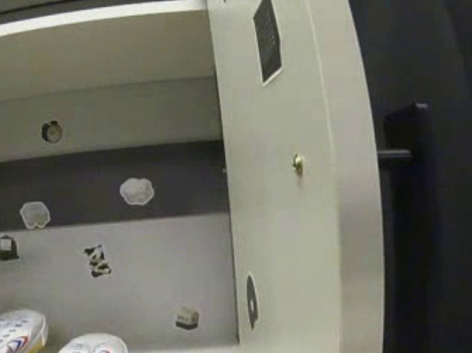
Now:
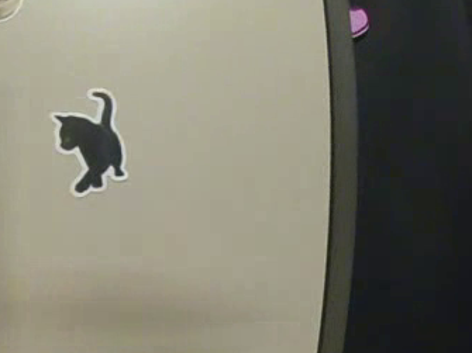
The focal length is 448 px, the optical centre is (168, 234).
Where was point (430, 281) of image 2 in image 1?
[444, 291]
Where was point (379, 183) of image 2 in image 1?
[384, 206]
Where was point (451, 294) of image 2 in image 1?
[467, 300]
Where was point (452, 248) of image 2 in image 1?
[463, 257]
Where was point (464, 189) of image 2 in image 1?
[469, 201]
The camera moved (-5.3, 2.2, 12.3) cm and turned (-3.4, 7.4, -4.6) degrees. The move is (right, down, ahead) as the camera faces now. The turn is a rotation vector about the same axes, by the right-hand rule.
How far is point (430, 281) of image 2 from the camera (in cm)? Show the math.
Same point in image 1: (444, 291)
Lens distortion: too large to triangulate
Depth by eye ≈ 78.8 cm
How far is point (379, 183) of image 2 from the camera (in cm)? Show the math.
Same point in image 1: (384, 206)
Lens distortion: too large to triangulate
Depth by eye ≈ 74.3 cm
